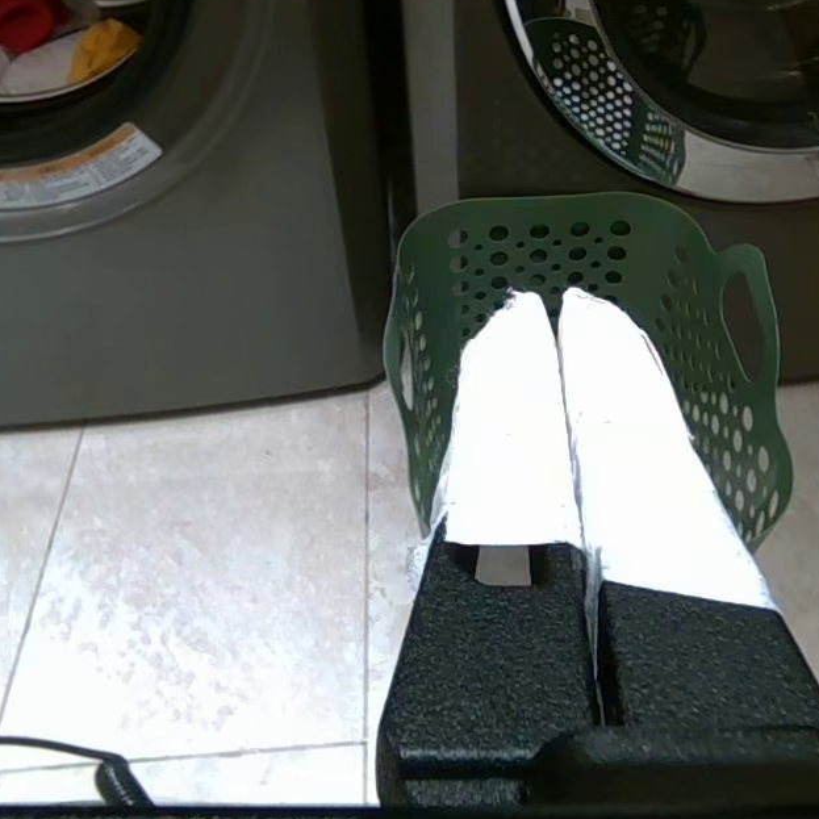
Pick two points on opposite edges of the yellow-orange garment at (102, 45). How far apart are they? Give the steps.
Actual span ≈ 7.3 cm
Edges: (70, 70), (128, 26)
Span in pixels = √((128 − 70)² + (70 − 26)²) = 73 px
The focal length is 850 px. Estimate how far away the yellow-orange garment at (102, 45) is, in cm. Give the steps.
Depth = focal length × actual span ÷ span in pixels = 850 × 7.3 ÷ 73 = 85.0 cm
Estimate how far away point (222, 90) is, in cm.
74.2
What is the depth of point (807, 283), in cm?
91.5
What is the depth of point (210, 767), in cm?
74.5
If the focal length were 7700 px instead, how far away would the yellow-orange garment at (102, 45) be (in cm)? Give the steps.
Depth = focal length × actual span ÷ span in pixels = 7700 × 7.3 ÷ 73 = 770.0 cm
